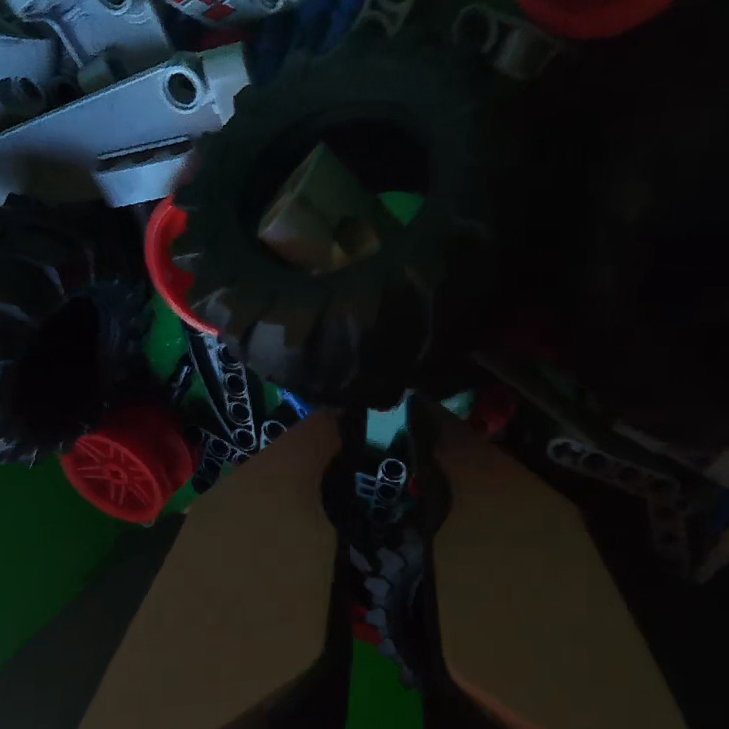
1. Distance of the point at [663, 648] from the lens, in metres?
0.069 m.
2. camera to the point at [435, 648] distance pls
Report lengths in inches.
2.8 in.
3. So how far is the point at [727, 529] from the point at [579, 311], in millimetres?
87 mm.
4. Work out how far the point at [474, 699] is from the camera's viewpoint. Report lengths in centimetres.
6.3 cm.
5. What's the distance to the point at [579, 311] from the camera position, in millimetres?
90 mm.
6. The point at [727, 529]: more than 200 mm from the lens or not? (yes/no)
No.
